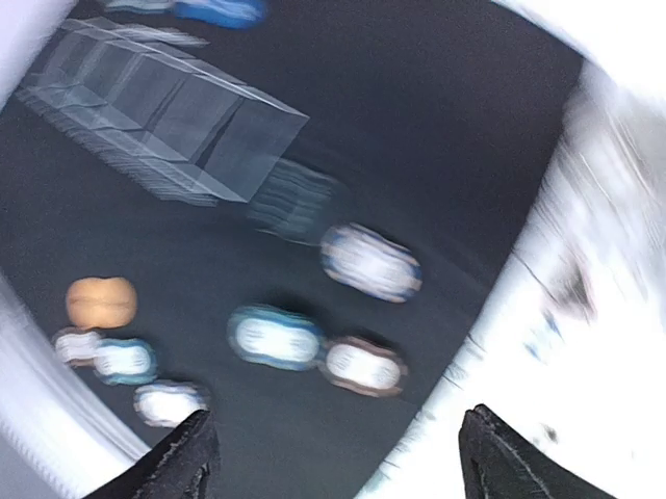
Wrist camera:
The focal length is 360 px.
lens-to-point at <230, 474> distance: 0.26m
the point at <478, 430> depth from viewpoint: 0.08m
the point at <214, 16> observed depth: 0.29m
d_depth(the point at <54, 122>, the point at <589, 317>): 0.05m
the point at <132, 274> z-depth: 0.28m
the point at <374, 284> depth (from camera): 0.26m
